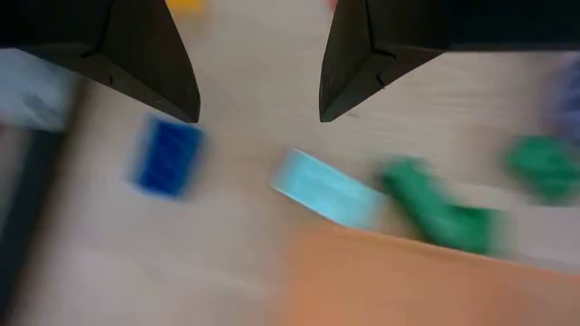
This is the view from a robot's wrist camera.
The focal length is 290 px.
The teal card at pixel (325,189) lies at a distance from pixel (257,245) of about 6cm.
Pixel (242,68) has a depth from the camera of 22cm.
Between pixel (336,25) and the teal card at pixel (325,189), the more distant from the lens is the teal card at pixel (325,189).
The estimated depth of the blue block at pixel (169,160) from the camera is 20cm.
